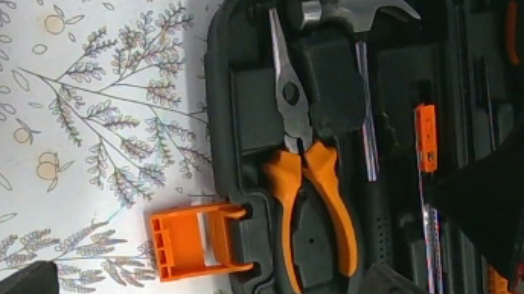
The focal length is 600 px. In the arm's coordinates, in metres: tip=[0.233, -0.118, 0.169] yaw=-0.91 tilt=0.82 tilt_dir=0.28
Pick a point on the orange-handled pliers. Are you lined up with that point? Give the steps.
Orange-handled pliers: at (284, 171)
Where the gripper would land if it went straight down: (89, 197)
Offset right in the image ≈ 0.095 m
Offset up in the image ≈ 0.013 m
Image right, in the arm's axes = (cos(yaw), sin(yaw)) = (cos(-0.91), sin(-0.91)) = (0.614, -0.790)
Image up, in the arm's axes = (-sin(yaw), cos(yaw)) = (0.790, 0.614)
Move = offset right × image right + offset up × image up = 0.095 × (0.614, -0.790) + 0.013 × (0.790, 0.614) = (0.069, -0.067) m
Target = tip + move = (0.233, -0.118) + (0.069, -0.067) = (0.302, -0.185) m
Length of the move = √(0.069² + (-0.067)²) = 0.096 m
Lined up (within 0.02 m)? 0.096 ≥ 0.02, so no
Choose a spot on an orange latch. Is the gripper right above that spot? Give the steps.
Orange latch: at (182, 235)
Where the gripper would land if it went straight down: (89, 197)
Offset right in the image ≈ 0.047 m
Offset up in the image ≈ -0.021 m
Image right, in the arm's axes = (cos(yaw), sin(yaw)) = (cos(-0.91), sin(-0.91)) = (0.614, -0.790)
Image up, in the arm's axes = (-sin(yaw), cos(yaw)) = (0.790, 0.614)
Move = offset right × image right + offset up × image up = 0.047 × (0.614, -0.790) + (-0.021) × (0.790, 0.614) = (0.012, -0.050) m
Target = tip + move = (0.233, -0.118) + (0.012, -0.050) = (0.245, -0.168) m
Length of the move = √(0.012² + (-0.050)²) = 0.051 m
Lined up (within 0.02 m)? 0.051 ≥ 0.02, so no
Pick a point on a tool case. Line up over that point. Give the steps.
Tool case: at (442, 60)
Where the gripper would land if it went straight down: (89, 197)
Offset right in the image ≈ 0.191 m
Offset up in the image ≈ 0.073 m
Image right, in the arm's axes = (cos(yaw), sin(yaw)) = (cos(-0.91), sin(-0.91)) = (0.614, -0.790)
Image up, in the arm's axes = (-sin(yaw), cos(yaw)) = (0.790, 0.614)
Move = offset right × image right + offset up × image up = 0.191 × (0.614, -0.790) + 0.073 × (0.790, 0.614) = (0.175, -0.106) m
Target = tip + move = (0.233, -0.118) + (0.175, -0.106) = (0.408, -0.224) m
Length of the move = √(0.175² + (-0.106)²) = 0.205 m
Lined up to begin with (within 0.02 m)? 0.205 ≥ 0.02, so no
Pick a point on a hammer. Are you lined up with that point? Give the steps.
Hammer: at (355, 8)
Where the gripper would land if it went straight down: (89, 197)
Offset right in the image ≈ 0.135 m
Offset up in the image ≈ 0.097 m
Image right, in the arm's axes = (cos(yaw), sin(yaw)) = (cos(-0.91), sin(-0.91)) = (0.614, -0.790)
Image up, in the arm's axes = (-sin(yaw), cos(yaw)) = (0.790, 0.614)
Move = offset right × image right + offset up × image up = 0.135 × (0.614, -0.790) + 0.097 × (0.790, 0.614) = (0.160, -0.047) m
Target = tip + move = (0.233, -0.118) + (0.160, -0.047) = (0.393, -0.165) m
Length of the move = √(0.160² + (-0.047)²) = 0.167 m
Lined up (within 0.02 m)? 0.167 ≥ 0.02, so no
